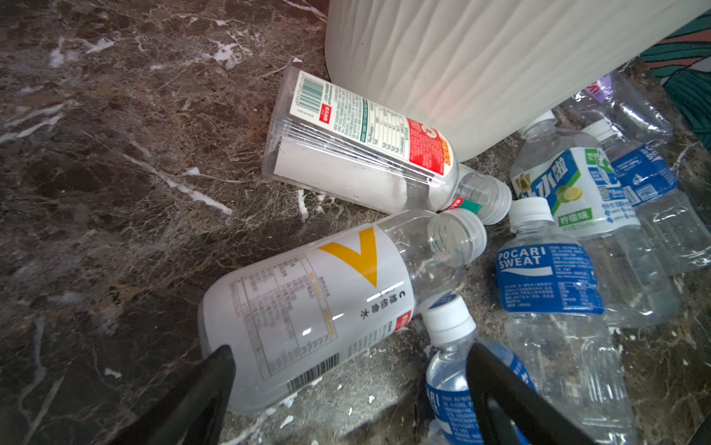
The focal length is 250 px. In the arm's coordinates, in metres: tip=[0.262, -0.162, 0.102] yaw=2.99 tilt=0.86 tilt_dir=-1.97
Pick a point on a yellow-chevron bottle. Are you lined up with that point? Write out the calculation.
Yellow-chevron bottle: pixel (308, 305)
Going straight down, the gripper lands at: (330, 350)
Gap right in the image ~ -0.012 m
Gap up in the image ~ 0.018 m
Image right, in the arm's axes = (cos(yaw), sin(yaw)) = (cos(2.99), sin(2.99)) = (-0.989, 0.151)
Image up, in the arm's axes = (-sin(yaw), cos(yaw)) = (-0.151, -0.989)
Move = gap right * image right + gap up * image up = -0.012 * (-0.989, 0.151) + 0.018 * (-0.151, -0.989) = (0.009, -0.020) m
New position = tip + move = (0.262, -0.162) + (0.009, -0.020) = (0.271, -0.182) m
Length of the move = sqrt(0.009**2 + (-0.020)**2) = 0.022 m
Lined up (within 0.02 m)? 0.022 >= 0.02, so no
